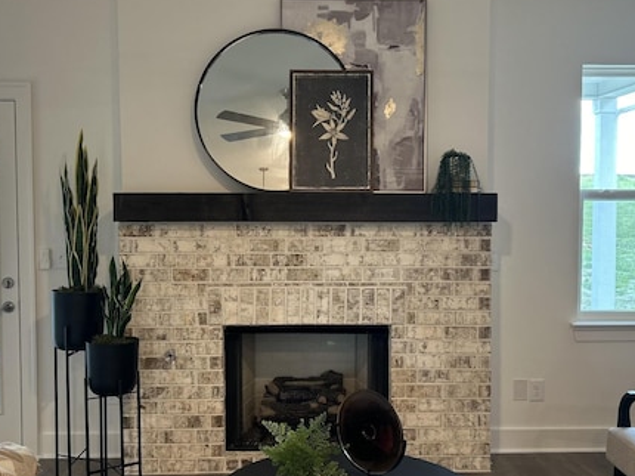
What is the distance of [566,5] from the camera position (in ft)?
11.7

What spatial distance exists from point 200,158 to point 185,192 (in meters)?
0.21

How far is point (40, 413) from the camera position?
356cm

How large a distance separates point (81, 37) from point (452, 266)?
2.41 meters

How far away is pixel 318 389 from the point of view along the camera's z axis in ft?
11.6

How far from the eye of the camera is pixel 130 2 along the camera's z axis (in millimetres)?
3299

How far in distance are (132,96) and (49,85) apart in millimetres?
535

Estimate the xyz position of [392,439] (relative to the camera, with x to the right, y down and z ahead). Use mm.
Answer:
(247, 668, 2076)

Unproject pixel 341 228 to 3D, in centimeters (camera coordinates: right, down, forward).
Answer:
(13, -5, 336)

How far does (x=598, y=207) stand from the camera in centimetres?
371

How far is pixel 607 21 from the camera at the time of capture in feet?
11.8

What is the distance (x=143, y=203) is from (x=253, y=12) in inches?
46.2

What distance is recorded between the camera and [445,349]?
3.39 metres

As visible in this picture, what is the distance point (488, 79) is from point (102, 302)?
2.36 metres

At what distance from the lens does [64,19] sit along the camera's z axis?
11.3ft

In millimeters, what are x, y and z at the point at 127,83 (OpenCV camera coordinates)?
(-1014, -824, 3324)

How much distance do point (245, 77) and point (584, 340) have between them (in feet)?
7.99

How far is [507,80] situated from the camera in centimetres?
357
